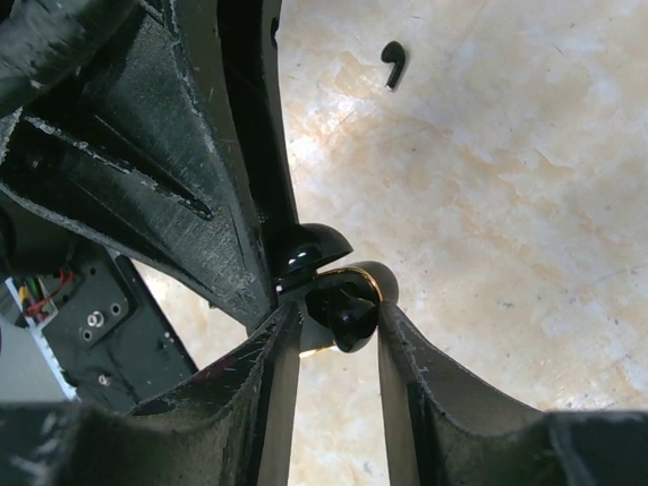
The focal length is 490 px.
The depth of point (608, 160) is 29.1 cm.
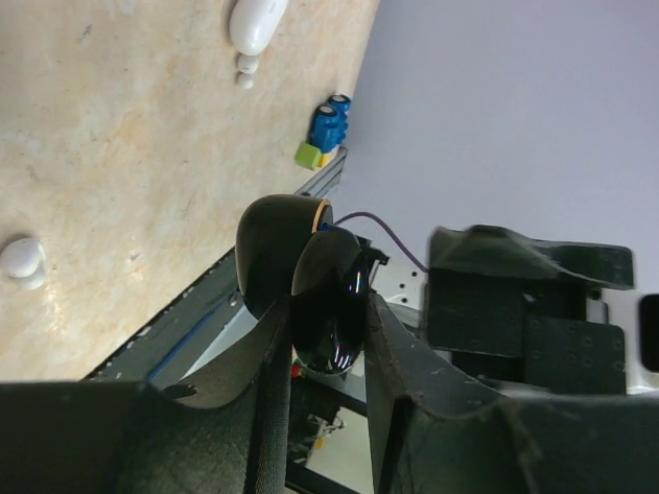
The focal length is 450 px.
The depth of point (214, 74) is 32.9 cm.
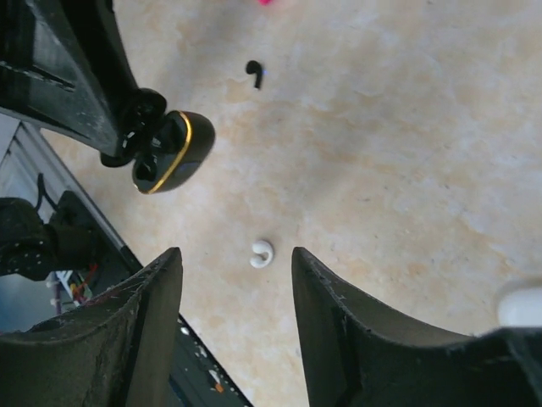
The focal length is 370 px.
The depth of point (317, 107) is 36.3 cm.
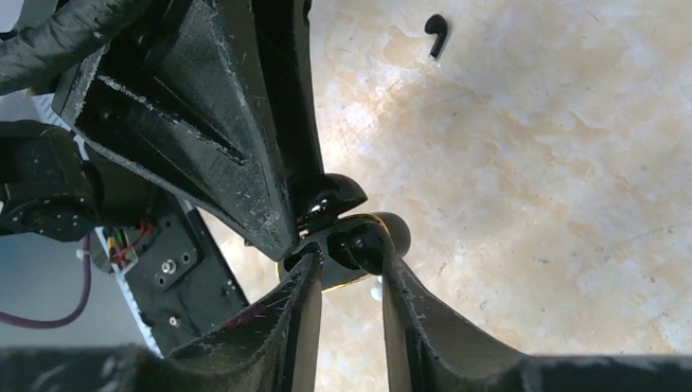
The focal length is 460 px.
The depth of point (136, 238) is 47.1 cm.
